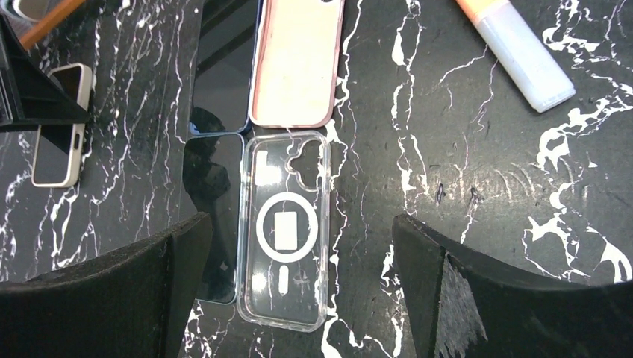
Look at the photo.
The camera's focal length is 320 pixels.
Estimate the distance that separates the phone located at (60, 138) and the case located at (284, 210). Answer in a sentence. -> The real-world distance between the phone located at (60, 138) and the case located at (284, 210) is approximately 31.5 cm.
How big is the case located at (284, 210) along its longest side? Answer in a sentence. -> Measured along its longest side, the case located at (284, 210) is about 15.5 cm.
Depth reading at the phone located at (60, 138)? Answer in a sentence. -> Looking through the camera, the phone located at (60, 138) is about 38.4 cm away.
